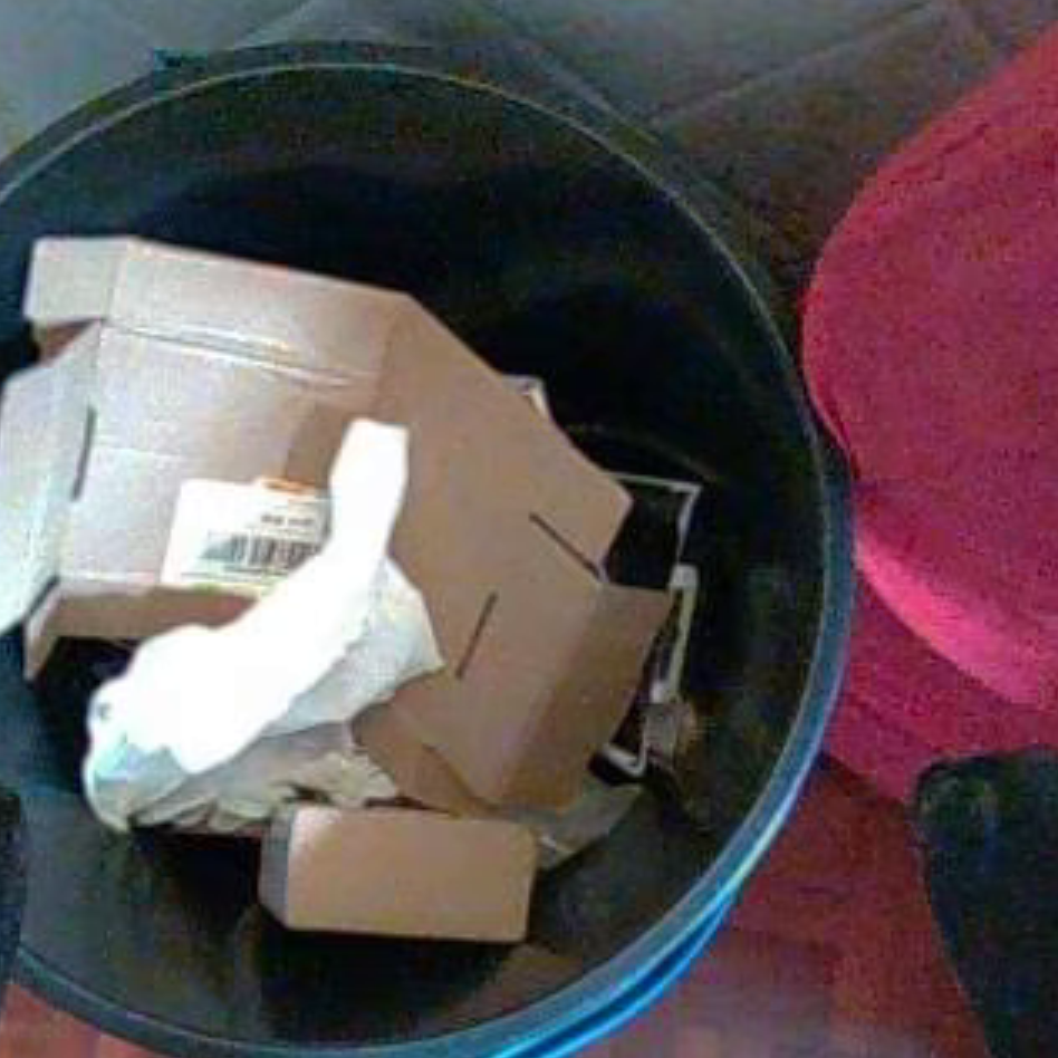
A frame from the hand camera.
the cardboard box located at (406,875) longest visible dimension (cm)	8
width of the cardboard box located at (406,875) in scene (cm)	4
range to the white tissue located at (339,634) (cm)	44
the black round bin located at (527,215) z-depth (cm)	41
